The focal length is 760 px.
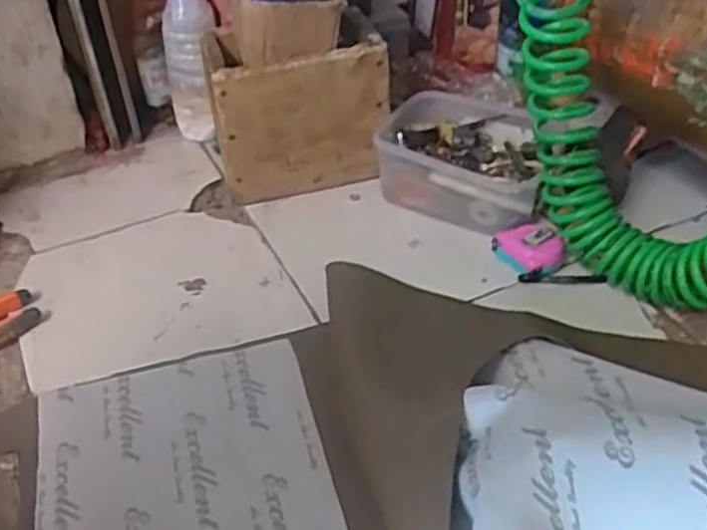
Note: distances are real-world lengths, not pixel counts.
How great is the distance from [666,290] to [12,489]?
1.989ft

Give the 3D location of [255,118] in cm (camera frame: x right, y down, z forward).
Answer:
(-11.2, -16.8, 85.9)

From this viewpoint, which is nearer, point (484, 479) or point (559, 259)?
point (484, 479)

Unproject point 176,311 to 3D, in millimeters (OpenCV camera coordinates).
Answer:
(-182, 48, 768)

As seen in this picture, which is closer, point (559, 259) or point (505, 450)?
point (505, 450)

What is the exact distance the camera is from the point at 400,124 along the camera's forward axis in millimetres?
923

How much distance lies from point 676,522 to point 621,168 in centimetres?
42.0

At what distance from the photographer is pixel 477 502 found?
49.7 cm

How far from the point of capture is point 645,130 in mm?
823

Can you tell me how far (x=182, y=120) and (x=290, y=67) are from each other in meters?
0.250

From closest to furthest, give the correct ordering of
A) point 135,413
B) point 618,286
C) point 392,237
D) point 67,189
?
point 135,413 < point 618,286 < point 392,237 < point 67,189

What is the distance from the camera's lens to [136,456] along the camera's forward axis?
2.065ft

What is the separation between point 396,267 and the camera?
0.809 metres

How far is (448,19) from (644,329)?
580 millimetres

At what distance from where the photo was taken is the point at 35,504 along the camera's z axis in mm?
597

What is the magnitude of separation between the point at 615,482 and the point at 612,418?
4.2 cm

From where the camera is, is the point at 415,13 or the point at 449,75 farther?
the point at 415,13

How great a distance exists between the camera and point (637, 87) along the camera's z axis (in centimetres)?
75.4

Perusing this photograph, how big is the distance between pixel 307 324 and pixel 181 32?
1.487 feet

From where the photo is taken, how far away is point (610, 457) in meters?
0.510

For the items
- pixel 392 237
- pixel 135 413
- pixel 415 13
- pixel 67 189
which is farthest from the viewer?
pixel 415 13

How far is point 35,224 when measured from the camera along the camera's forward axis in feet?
2.918

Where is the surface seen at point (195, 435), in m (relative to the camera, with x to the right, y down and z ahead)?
(-0.135, 0.146, 0.640)
